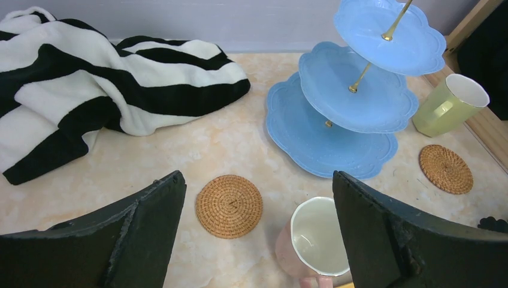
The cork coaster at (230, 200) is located 10 inches from the end effector's fingertips.
